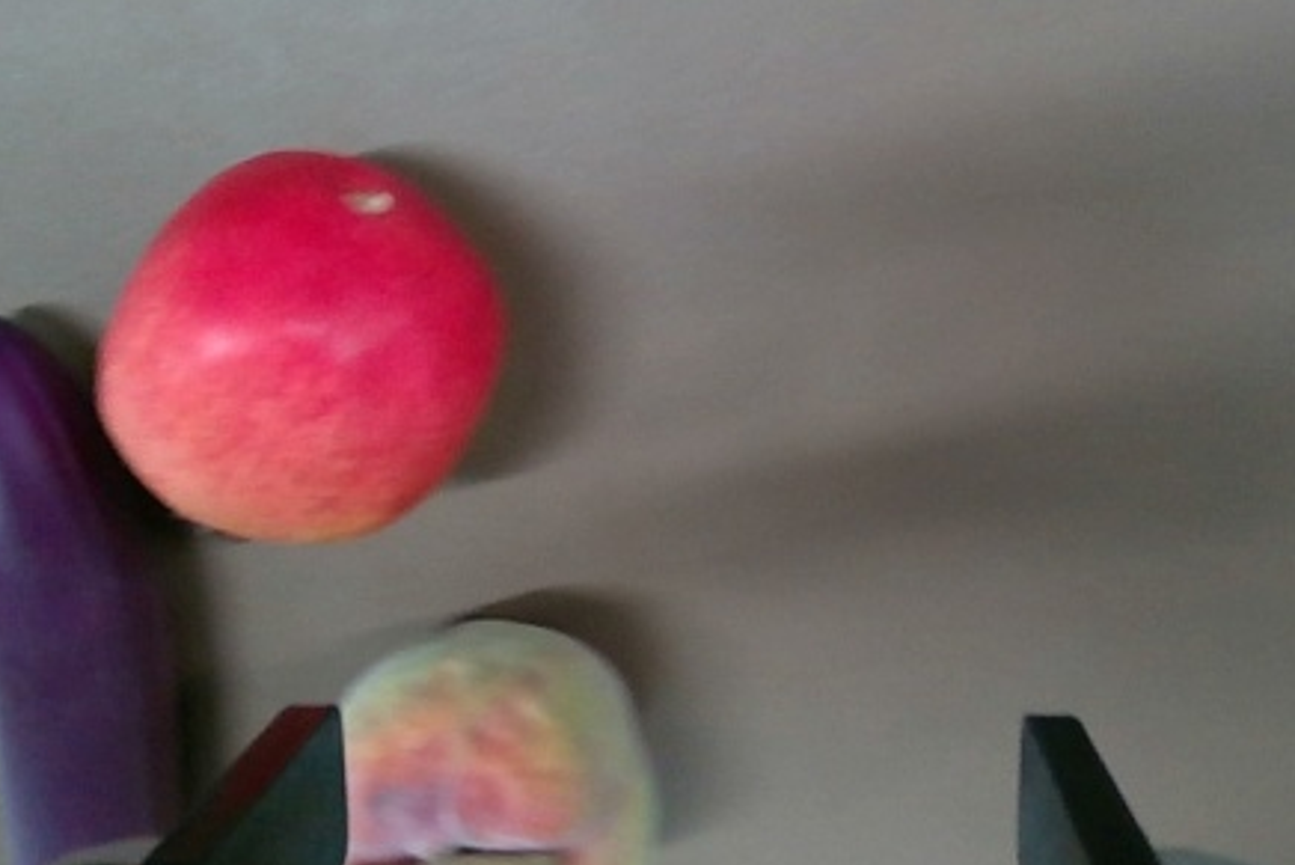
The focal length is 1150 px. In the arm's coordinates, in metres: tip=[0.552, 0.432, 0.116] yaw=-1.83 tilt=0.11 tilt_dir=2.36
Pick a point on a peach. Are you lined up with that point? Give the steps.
Peach: pixel (500, 780)
Where the gripper would land: (744, 467)
Offset right in the image ≈ -0.048 m
Offset up in the image ≈ -0.047 m
Image right, in the arm's axes = (cos(yaw), sin(yaw)) = (cos(-1.83), sin(-1.83)) = (-0.256, -0.967)
Image up, in the arm's axes = (-sin(yaw), cos(yaw)) = (0.967, -0.256)
Move = offset right × image right + offset up × image up = -0.048 × (-0.256, -0.967) + (-0.047) × (0.967, -0.256) = (-0.033, 0.058) m
New position = tip + move = (0.552, 0.432) + (-0.033, 0.058) = (0.519, 0.490) m
Length of the move = √((-0.033)² + 0.058²) = 0.067 m
Lined up (within 0.02 m)? 0.067 ≥ 0.02, so no
